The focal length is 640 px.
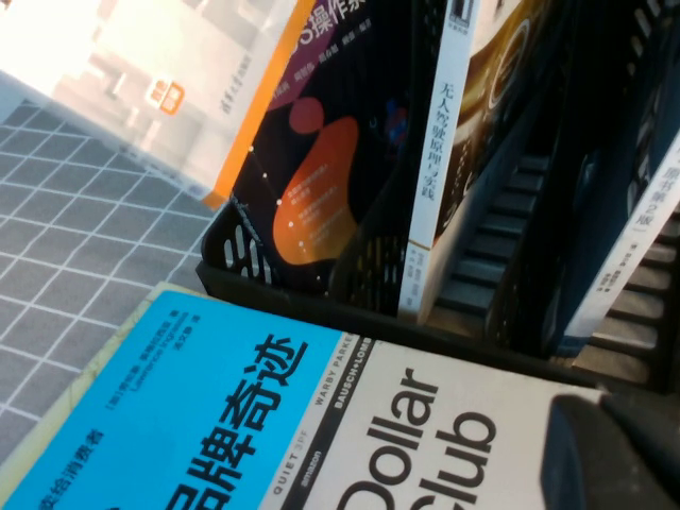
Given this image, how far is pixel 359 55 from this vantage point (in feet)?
1.119

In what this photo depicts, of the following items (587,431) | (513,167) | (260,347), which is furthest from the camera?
(513,167)

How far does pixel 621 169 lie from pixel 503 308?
0.278 ft

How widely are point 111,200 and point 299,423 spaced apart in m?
0.339

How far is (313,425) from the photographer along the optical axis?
27.4 cm

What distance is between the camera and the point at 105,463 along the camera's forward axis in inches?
11.11

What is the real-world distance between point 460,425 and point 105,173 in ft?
1.380

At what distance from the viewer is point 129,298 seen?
0.465m

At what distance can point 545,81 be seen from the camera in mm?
406

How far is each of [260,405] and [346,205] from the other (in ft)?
0.521

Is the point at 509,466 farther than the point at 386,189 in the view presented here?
No

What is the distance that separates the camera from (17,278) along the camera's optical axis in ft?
1.638

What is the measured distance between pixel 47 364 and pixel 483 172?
0.313m

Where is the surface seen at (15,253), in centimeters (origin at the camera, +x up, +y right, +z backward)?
(1.3, -25.7, -51.9)

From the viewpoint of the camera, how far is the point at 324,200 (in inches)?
15.25

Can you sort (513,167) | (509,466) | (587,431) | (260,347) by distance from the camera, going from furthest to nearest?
(513,167) > (260,347) > (509,466) > (587,431)

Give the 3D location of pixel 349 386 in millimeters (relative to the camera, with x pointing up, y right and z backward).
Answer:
(-51, 5, -283)

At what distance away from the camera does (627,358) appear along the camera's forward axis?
36.5 cm

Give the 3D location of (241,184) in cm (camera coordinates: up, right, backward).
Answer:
(4.6, -5.2, -35.0)

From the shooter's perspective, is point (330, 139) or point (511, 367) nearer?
point (511, 367)

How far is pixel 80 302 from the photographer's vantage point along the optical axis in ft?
1.548

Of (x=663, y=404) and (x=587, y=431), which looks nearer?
(x=587, y=431)

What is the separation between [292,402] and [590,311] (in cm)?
14.3
